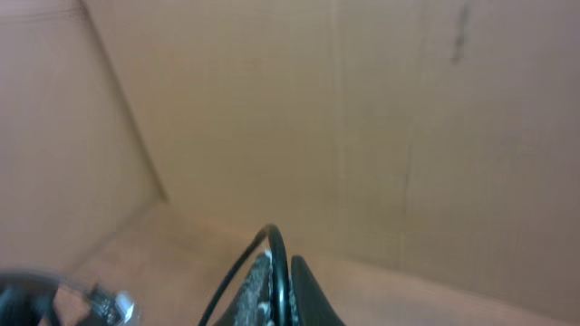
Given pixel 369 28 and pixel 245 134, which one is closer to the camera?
pixel 369 28

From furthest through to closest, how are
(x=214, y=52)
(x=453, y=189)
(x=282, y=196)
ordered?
(x=282, y=196) → (x=214, y=52) → (x=453, y=189)

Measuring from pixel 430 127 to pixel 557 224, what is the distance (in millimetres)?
268

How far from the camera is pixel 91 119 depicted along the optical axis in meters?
0.895

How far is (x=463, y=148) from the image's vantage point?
501 mm

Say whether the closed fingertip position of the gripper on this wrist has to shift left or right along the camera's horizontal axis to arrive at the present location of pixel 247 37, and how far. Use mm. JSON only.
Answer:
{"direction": "left", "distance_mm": 79}

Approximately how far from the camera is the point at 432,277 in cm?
69.1

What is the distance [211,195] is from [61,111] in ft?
1.593

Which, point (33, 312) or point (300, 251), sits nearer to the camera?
point (33, 312)

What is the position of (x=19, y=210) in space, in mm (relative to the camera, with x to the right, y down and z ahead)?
(-710, 129, 772)

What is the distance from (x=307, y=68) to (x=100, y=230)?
86.3cm

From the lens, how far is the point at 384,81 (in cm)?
50.3

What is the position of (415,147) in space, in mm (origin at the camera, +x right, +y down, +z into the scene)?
(237, -27, 543)

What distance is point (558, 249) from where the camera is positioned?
0.519 metres

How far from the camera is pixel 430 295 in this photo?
0.656 metres

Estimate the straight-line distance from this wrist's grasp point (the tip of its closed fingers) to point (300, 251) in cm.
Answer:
76.0

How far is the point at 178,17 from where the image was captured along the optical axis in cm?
63.7

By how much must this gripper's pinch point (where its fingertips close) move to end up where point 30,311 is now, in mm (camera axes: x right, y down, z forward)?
(-244, 107, 182)

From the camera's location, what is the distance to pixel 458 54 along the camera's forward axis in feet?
1.416

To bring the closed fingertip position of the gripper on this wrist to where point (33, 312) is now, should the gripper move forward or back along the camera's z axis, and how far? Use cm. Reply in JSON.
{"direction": "forward", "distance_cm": 18.3}

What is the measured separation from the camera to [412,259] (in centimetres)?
69.2

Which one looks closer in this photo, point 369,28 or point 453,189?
point 369,28

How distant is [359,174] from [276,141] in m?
0.204

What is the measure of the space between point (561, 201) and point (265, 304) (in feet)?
2.004

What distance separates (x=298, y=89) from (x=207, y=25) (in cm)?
23.6

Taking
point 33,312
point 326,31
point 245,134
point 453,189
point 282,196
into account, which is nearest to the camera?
point 33,312

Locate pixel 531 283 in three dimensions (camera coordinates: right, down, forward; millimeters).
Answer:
(485, 243, 579)
